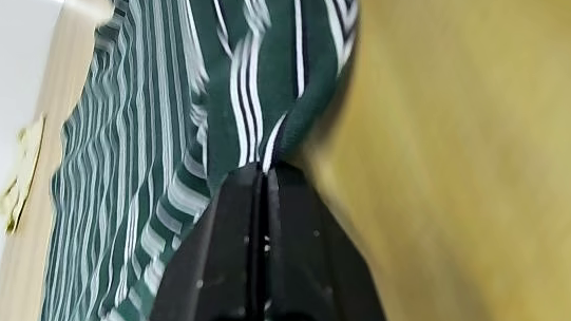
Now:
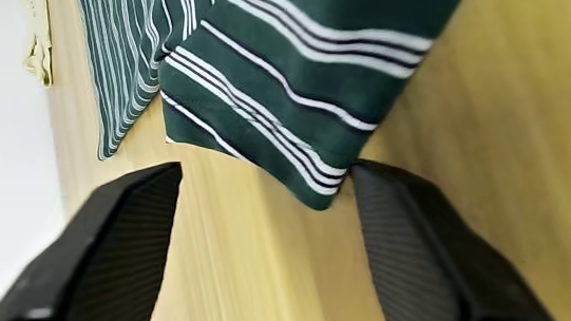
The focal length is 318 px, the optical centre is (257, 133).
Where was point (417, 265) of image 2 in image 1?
on the gripper
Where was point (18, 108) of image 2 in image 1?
out of view
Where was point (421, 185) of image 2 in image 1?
on the gripper
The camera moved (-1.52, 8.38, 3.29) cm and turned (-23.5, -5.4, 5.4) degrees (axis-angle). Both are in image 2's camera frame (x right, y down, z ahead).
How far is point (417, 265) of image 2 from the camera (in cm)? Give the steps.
Match in image 1: it moves with the camera, so can't triangulate
Estimated depth ≈ 6.2 cm
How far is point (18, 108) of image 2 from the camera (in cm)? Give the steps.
Match in image 1: out of view, so can't triangulate
Estimated depth ≈ 65.5 cm
